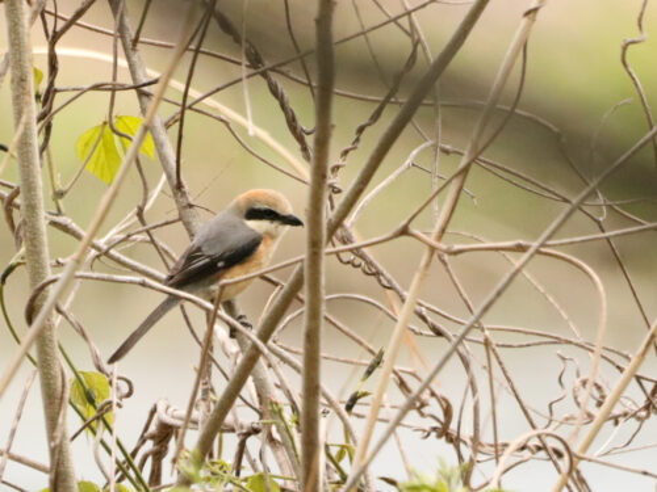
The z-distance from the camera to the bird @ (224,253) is 1.032m.
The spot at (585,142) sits 0.545m from the camera.
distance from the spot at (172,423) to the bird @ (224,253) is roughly 0.377m
